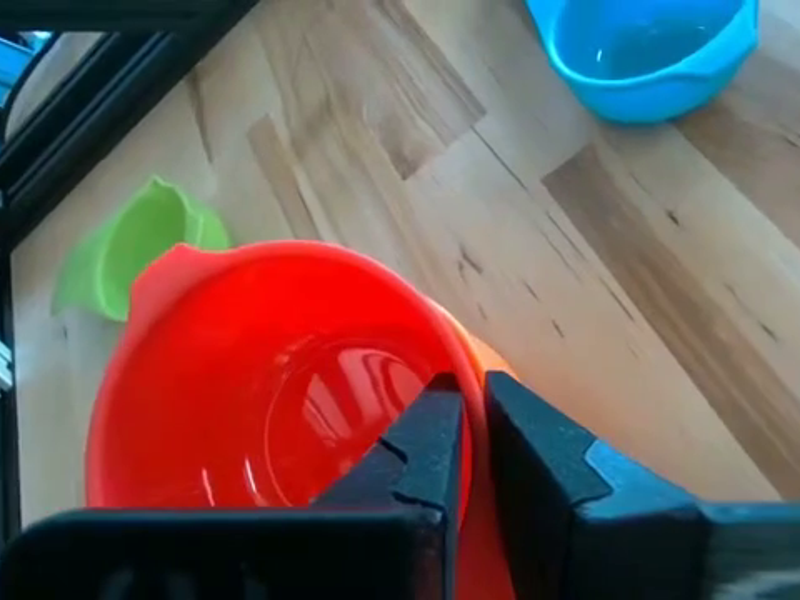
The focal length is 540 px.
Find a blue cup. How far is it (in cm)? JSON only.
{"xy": [645, 55], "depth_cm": 18.3}
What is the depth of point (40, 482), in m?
0.289
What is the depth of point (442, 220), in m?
0.210
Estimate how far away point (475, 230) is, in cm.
20.1
